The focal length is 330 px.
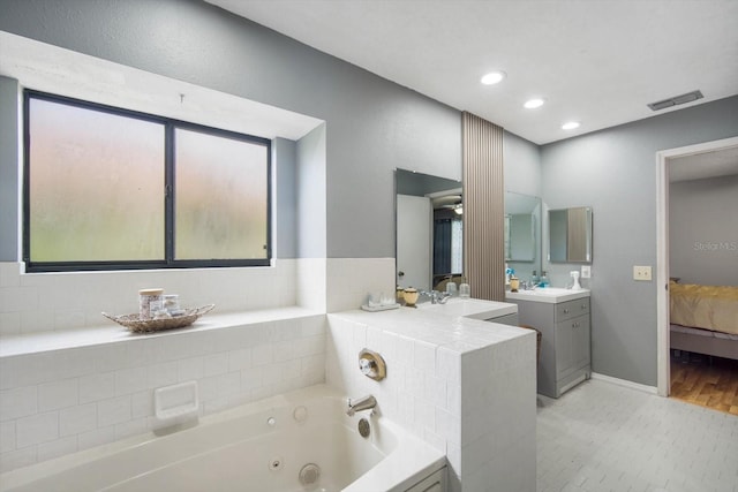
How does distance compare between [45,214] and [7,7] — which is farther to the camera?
[45,214]

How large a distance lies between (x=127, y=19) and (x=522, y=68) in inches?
88.8

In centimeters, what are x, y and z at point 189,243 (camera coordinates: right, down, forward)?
(-112, -1, 204)

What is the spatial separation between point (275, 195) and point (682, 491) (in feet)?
9.68

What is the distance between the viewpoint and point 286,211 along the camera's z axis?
2312 millimetres

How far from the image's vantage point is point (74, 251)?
171 centimetres

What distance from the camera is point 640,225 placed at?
3055mm

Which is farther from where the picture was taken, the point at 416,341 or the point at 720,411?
the point at 720,411

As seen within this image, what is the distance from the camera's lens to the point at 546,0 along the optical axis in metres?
1.60

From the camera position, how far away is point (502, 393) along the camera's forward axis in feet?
4.58

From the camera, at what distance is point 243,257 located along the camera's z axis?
2256mm

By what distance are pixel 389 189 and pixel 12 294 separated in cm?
207

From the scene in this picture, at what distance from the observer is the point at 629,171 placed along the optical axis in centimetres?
314

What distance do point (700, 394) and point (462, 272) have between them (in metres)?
2.43

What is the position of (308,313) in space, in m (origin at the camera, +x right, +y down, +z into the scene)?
(-0.37, 0.42, 2.02)

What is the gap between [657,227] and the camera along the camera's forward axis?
2.94 m

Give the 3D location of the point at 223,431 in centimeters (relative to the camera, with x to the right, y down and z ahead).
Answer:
(-71, 90, 158)

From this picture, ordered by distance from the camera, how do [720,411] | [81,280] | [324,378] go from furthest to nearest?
[720,411], [324,378], [81,280]

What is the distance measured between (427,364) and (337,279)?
0.89 metres

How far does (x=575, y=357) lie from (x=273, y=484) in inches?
113

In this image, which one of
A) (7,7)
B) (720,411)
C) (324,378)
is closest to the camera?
(7,7)

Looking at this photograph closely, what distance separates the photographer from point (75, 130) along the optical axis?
174cm

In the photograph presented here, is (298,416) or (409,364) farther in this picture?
(298,416)
